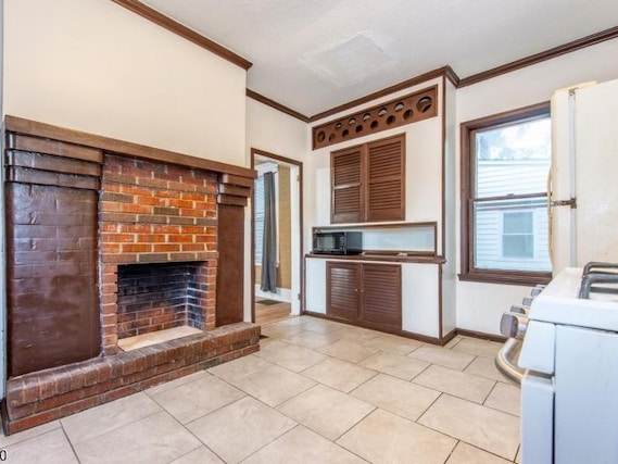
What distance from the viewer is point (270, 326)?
12.2ft

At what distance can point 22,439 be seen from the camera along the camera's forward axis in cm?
155

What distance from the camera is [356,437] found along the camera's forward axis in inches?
65.2

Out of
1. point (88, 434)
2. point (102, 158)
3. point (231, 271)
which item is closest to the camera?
point (88, 434)

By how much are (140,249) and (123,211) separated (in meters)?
0.29

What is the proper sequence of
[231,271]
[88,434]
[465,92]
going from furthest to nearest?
[465,92]
[231,271]
[88,434]

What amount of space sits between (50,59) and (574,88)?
309 centimetres

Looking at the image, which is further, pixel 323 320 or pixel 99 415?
pixel 323 320

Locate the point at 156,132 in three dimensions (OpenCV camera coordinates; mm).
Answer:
(-1183, -775, 2410)

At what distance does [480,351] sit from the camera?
2957 millimetres

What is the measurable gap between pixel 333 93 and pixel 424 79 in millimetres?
971

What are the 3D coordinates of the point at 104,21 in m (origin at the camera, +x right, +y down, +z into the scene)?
(-1.40, -1.45, 2.12)

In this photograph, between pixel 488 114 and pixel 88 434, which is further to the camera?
pixel 488 114

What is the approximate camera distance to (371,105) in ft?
12.3

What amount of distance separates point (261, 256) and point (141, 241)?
370cm

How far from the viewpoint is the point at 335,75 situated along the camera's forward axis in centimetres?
327

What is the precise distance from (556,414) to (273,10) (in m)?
2.72

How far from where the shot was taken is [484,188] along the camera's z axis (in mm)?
3401

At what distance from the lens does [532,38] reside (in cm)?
274

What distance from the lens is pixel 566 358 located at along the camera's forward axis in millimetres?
632

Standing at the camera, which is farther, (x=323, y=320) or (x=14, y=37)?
(x=323, y=320)

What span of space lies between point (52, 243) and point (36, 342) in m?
0.57

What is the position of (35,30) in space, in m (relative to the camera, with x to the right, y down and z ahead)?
(-1.65, -1.21, 1.84)
